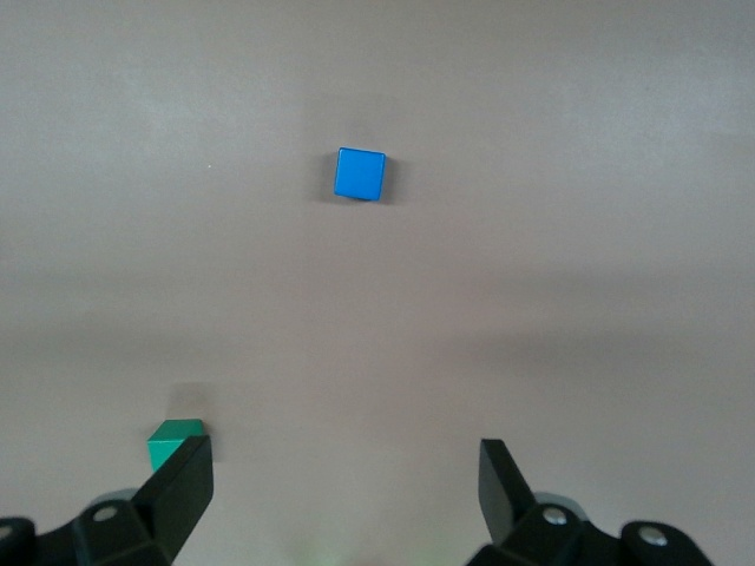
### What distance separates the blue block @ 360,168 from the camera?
The z-distance from the camera to the blue block @ 360,168 is 48.4 centimetres.

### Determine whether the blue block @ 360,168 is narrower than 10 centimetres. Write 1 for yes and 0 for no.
1

